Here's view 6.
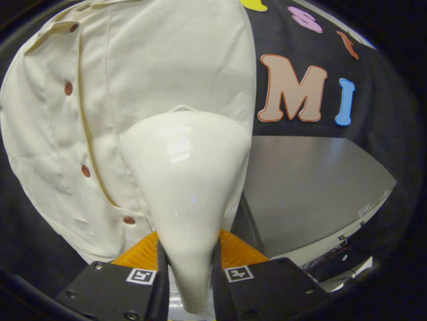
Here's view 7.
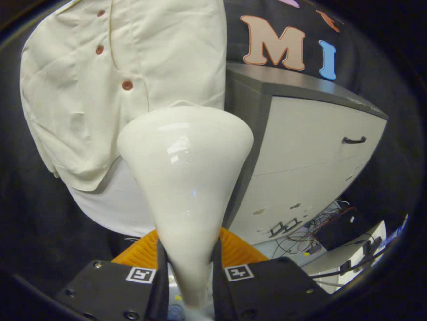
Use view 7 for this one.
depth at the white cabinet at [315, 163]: 260 millimetres
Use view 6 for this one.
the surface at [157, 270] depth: 64 millimetres
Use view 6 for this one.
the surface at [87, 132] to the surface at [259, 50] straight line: 588 millimetres
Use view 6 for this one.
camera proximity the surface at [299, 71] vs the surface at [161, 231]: the surface at [161, 231]
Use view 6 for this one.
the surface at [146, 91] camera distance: 114 millimetres
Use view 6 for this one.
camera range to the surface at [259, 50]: 405 millimetres
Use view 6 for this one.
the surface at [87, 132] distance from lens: 117 millimetres
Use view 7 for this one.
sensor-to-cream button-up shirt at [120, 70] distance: 142 millimetres
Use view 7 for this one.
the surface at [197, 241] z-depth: 91 millimetres
